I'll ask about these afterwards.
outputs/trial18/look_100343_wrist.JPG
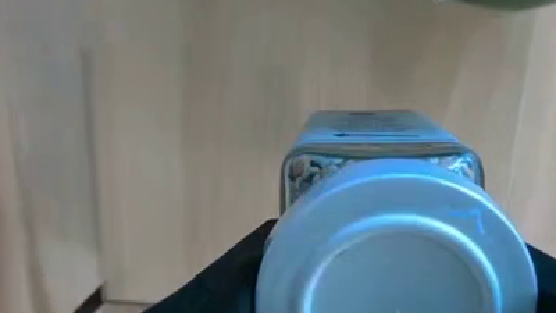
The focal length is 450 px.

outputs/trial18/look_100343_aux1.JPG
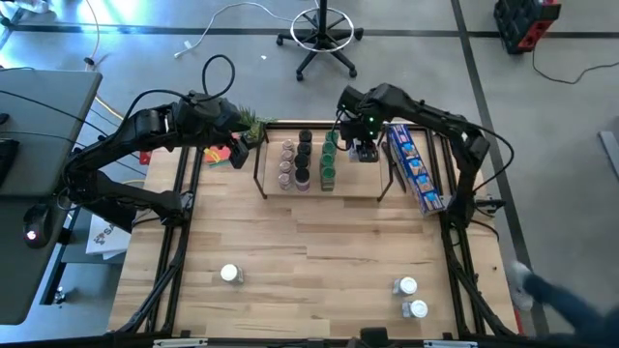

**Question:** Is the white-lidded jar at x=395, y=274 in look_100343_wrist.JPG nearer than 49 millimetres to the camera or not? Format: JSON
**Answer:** {"result": false}

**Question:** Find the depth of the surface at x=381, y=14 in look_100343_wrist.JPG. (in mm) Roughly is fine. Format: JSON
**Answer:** {"result_mm": 193}

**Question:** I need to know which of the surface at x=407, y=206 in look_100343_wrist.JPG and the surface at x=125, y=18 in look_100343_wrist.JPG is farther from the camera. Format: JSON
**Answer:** {"result": "surface at x=125, y=18 in look_100343_wrist.JPG"}

